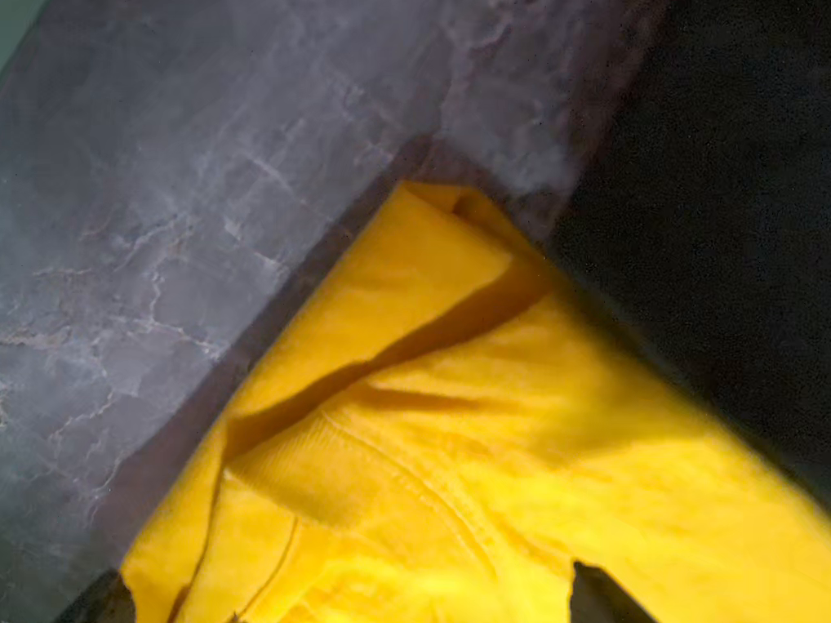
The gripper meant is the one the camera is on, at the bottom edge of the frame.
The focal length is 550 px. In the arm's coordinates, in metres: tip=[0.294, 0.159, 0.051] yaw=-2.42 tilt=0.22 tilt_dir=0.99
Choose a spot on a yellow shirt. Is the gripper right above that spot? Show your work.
Yellow shirt: at (446, 446)
Spot straight below the gripper: (367, 502)
Gap right in the picture ≈ 0.015 m
Gap up in the picture ≈ 0.014 m
Picture right, in the arm's axes = (cos(yaw), sin(yaw)) = (cos(-2.42), sin(-2.42)) = (-0.751, -0.661)
Picture up, in the arm's axes = (-sin(yaw), cos(yaw)) = (0.661, -0.751)
Move = gap right × picture right + gap up × picture up = 0.015 × (-0.751, -0.661) + 0.014 × (0.661, -0.751) = (-0.002, -0.020) m
Goal = tip + move = (0.294, 0.159) + (-0.002, -0.020) = (0.292, 0.139) m
Distance to move = √((-0.002)² + (-0.020)²) = 0.02010 m
Lined up (within 0.02 m)? 0.02010 ≥ 0.02, so no
